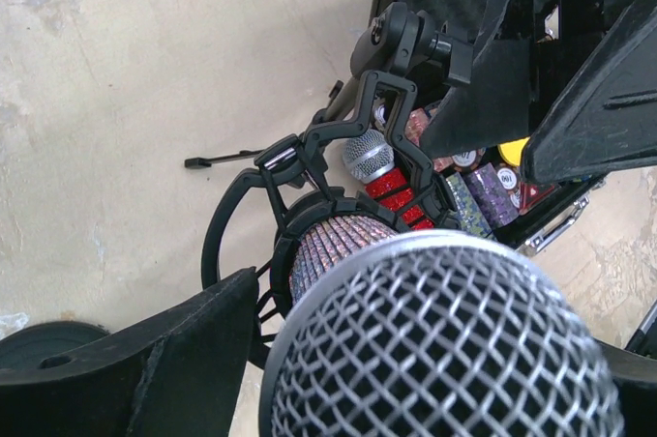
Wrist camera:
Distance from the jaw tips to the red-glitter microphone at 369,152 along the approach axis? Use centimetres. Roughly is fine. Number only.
22
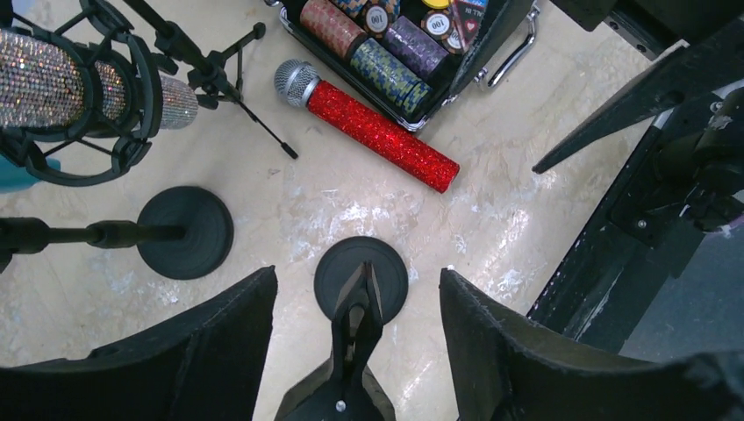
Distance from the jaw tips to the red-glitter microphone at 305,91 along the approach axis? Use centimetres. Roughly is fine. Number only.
29
